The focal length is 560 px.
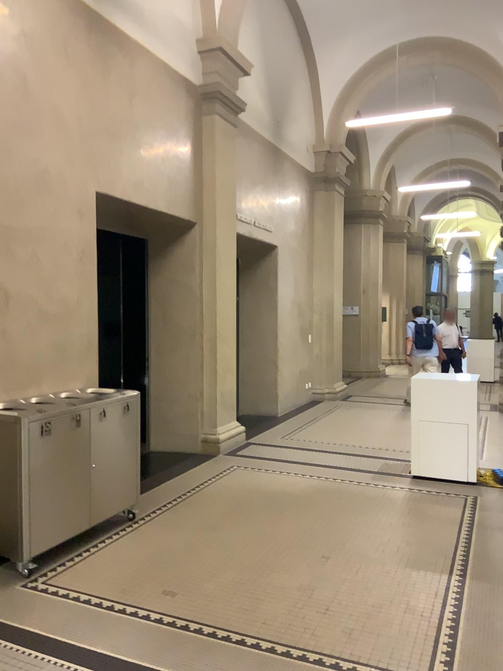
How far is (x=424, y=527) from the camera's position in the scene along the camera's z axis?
4152 mm

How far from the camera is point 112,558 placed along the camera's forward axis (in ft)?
12.0

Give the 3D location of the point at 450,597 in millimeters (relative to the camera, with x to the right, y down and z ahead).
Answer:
(1127, 1516, 3135)

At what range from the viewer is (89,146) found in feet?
15.5

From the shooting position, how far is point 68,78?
4516mm

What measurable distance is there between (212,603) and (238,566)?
0.47 meters

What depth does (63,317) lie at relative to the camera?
4.45 meters

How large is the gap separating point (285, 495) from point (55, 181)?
10.7 feet

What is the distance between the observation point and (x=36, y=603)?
314 centimetres

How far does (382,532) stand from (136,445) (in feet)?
6.52

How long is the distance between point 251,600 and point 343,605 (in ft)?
1.66

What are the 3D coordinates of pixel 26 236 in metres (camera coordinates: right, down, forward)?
(-1.65, -0.68, 4.09)

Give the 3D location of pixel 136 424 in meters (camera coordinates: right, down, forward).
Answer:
(-0.91, 0.76, 4.41)

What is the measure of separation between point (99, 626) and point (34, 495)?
0.97m

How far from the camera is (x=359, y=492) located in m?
4.98

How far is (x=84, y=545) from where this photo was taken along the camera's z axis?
3857 mm

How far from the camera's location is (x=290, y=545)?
387 centimetres
